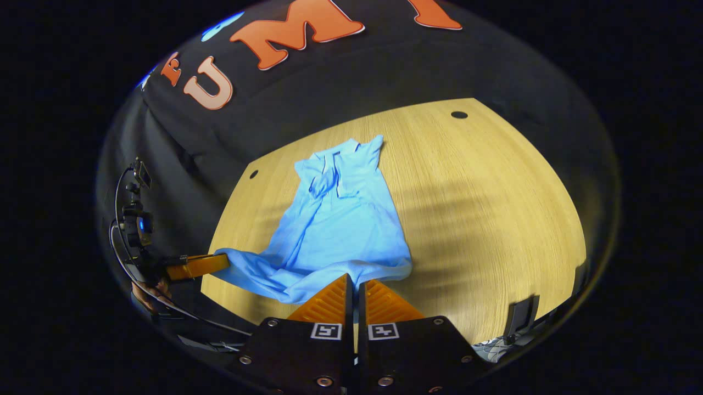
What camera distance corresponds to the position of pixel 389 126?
0.479m

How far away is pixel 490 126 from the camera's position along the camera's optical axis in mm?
315

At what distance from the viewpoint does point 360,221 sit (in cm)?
30.1

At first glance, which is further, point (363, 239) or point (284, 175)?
point (284, 175)

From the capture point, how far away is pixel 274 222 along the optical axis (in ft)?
1.333

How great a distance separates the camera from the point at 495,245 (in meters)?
0.182

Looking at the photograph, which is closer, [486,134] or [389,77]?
[486,134]

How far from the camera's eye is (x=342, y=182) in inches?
14.77

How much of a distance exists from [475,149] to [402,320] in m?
0.384

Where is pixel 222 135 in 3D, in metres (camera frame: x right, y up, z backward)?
(-0.608, 0.355, -0.598)

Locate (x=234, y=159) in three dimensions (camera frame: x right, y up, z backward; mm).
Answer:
(-603, 249, -734)

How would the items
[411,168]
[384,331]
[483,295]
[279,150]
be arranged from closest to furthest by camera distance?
[384,331], [483,295], [411,168], [279,150]

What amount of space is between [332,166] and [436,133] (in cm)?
28.4

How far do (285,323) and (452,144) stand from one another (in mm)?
434

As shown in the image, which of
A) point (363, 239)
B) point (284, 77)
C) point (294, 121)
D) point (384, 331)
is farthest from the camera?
point (294, 121)

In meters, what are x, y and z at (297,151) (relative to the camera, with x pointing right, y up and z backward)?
(-0.205, 0.219, -0.618)

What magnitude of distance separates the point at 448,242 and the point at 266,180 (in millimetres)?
592

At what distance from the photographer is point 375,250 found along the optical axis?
0.842 ft

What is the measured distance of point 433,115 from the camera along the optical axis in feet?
1.421

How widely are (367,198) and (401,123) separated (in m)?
0.319

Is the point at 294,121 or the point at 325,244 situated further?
the point at 294,121

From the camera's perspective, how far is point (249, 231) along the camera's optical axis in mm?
434

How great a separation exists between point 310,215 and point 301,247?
0.074 metres
